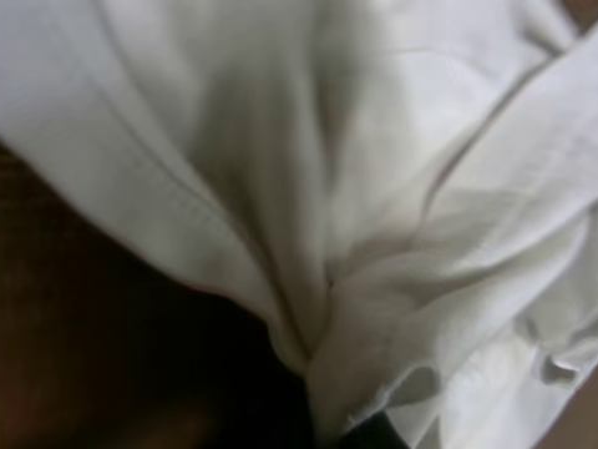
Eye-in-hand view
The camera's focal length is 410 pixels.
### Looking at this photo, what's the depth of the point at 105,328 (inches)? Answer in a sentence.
The point at 105,328 lies at roughly 3.3 inches from the camera.

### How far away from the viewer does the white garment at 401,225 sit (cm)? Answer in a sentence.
From where the picture was taken, the white garment at 401,225 is about 12.1 centimetres away.

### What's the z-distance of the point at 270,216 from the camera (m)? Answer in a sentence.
The distance between the lens and the point at 270,216 is 0.096 metres.

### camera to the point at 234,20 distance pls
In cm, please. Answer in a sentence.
The camera is separated from the point at 234,20 by 8.3 centimetres.

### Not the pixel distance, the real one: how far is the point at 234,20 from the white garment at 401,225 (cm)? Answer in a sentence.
Measured point to point, the point at 234,20 and the white garment at 401,225 are 7.2 centimetres apart.

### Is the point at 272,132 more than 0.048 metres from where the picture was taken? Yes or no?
yes

